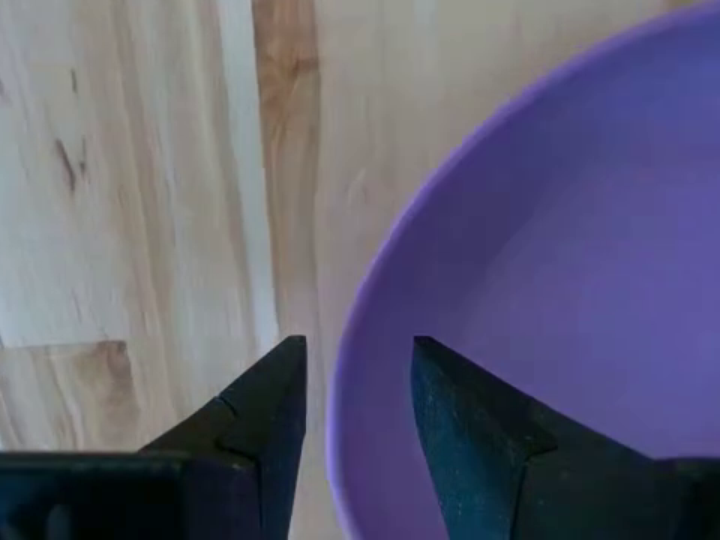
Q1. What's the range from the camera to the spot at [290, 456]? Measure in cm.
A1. Roughly 7.9 centimeters.

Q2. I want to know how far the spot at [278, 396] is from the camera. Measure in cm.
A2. 7.3 centimeters.

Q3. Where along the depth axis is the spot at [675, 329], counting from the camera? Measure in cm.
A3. It's roughly 15.9 centimeters from the lens.

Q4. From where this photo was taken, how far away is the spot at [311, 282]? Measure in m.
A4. Estimated at 0.140 meters.

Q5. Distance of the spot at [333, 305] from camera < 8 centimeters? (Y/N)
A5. N

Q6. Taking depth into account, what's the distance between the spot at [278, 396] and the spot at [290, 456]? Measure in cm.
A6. I'd say 1.3 centimeters.

